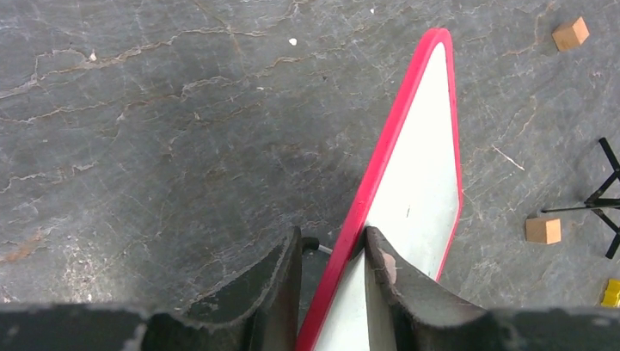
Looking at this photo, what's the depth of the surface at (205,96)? It's 30.9cm away.
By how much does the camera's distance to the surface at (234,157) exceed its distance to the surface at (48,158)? It's 5.1cm farther away.
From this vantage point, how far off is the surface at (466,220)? It's roughly 42.4cm from the lens.
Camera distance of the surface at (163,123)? Around 29.6cm.
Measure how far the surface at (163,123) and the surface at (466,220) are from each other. It comes to 33.6cm.
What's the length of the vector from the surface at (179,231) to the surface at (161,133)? Around 7.7cm.
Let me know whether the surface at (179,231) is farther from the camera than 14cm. yes
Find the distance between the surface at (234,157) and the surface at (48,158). Looks like 12.6cm.
